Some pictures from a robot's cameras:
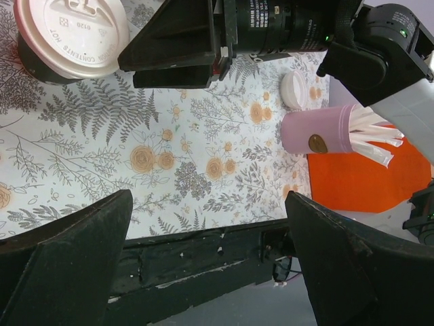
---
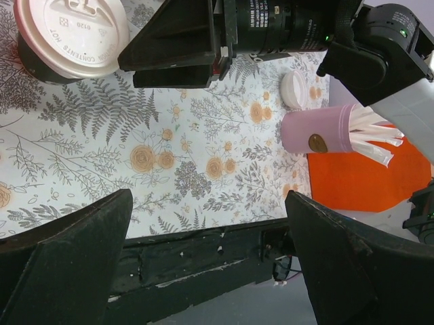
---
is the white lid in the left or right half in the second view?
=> right
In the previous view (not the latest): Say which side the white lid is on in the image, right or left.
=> right
